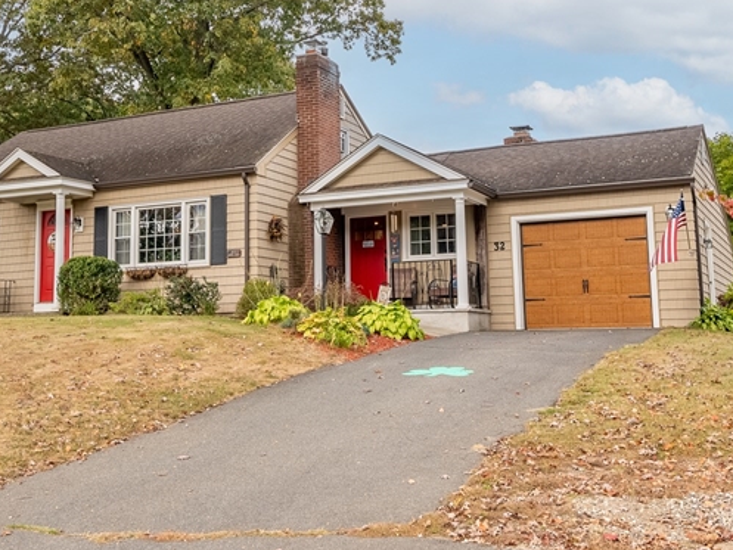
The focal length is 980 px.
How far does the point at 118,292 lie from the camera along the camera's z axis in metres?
19.5

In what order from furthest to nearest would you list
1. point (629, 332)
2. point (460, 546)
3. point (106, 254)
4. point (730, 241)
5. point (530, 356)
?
point (730, 241) > point (106, 254) > point (629, 332) > point (530, 356) > point (460, 546)

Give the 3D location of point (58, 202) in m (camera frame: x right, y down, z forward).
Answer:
(-6.36, -1.48, 19.88)

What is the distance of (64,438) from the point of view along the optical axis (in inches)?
377

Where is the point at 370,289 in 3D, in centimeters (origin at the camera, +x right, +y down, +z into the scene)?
(7, 28, 2000)

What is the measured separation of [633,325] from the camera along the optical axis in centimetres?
1853

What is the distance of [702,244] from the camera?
61.5ft

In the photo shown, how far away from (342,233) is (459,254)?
9.86ft

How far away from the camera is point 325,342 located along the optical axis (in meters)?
15.3

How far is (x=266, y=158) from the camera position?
19139 mm

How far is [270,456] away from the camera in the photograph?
29.4ft

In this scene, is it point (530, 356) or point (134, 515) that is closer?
point (134, 515)

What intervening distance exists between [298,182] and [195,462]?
12.1m

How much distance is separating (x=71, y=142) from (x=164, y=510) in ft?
59.2

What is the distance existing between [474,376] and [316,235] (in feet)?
23.6

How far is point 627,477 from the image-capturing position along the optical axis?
7972 millimetres

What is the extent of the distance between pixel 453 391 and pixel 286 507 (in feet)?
15.1

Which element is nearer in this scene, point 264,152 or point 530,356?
point 530,356

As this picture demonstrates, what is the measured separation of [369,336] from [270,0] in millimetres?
14986

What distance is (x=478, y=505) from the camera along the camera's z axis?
23.4ft

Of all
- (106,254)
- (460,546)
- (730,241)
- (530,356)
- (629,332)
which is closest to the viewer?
(460,546)

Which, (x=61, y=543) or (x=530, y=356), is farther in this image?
(x=530, y=356)

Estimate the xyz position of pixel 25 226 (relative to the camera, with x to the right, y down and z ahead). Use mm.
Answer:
(-7494, -1063, 21193)
